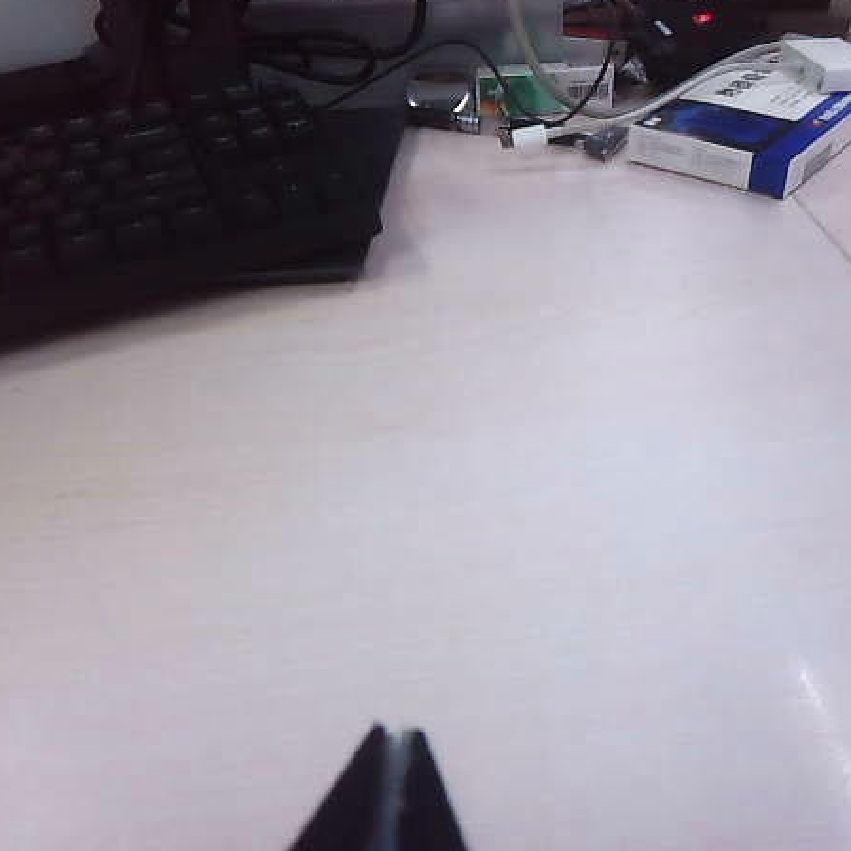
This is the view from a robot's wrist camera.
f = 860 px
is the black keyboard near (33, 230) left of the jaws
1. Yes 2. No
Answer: 1
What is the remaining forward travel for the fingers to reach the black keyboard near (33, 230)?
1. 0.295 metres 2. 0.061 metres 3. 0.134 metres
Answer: 1
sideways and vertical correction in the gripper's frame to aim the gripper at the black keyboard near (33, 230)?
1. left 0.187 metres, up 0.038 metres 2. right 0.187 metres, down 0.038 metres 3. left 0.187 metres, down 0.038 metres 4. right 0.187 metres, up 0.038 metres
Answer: 3
